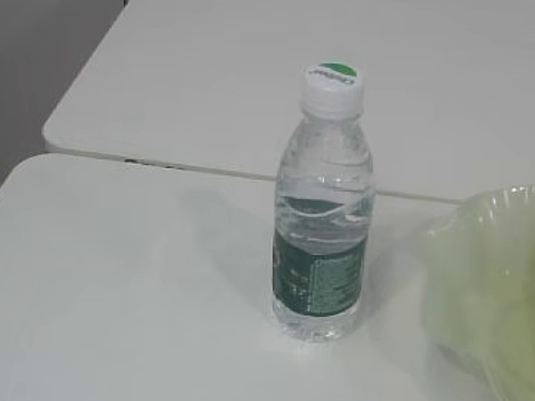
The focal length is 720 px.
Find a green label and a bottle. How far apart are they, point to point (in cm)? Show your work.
Green label: at (319, 285), depth: about 42.8 cm
Bottle: at (324, 189), depth: about 39.1 cm
Gap in the image plane: about 5.1 cm
Depth gap = 42.8 - 39.1 = 3.7 cm
Distance = sqrt(gap in the image plane^2 + depth gap^2) = sqrt(5.1^2 + 3.7^2) = 6.3 cm
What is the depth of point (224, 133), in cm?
63.5
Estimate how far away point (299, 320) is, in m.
0.455
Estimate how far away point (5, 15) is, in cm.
116.0
